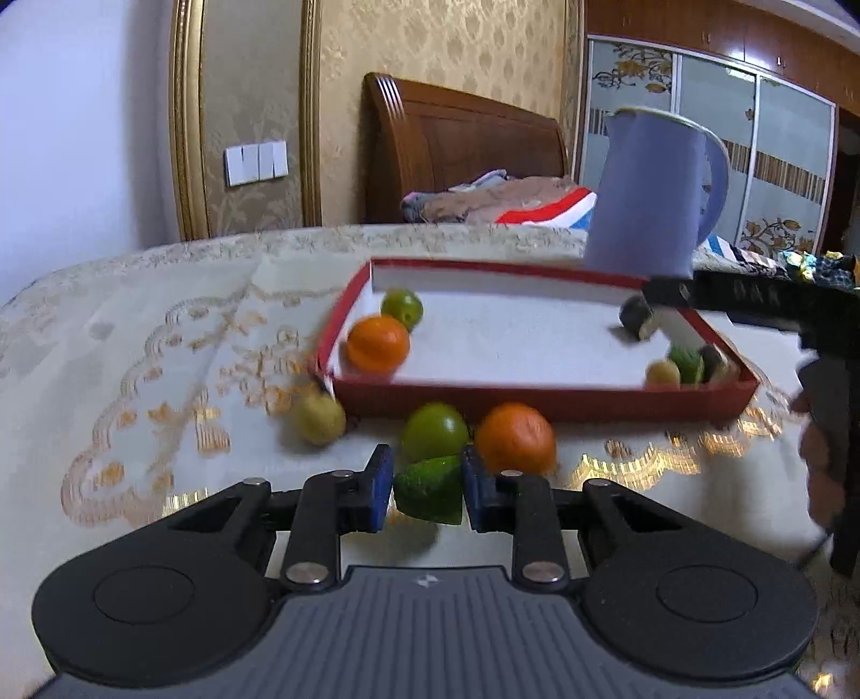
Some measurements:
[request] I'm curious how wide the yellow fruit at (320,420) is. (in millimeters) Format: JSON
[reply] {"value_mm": 28}
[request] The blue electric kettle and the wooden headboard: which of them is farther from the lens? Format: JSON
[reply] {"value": "wooden headboard"}
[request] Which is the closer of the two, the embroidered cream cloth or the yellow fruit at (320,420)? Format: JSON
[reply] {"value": "yellow fruit"}
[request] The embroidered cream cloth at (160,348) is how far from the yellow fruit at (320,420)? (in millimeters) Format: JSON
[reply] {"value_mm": 195}
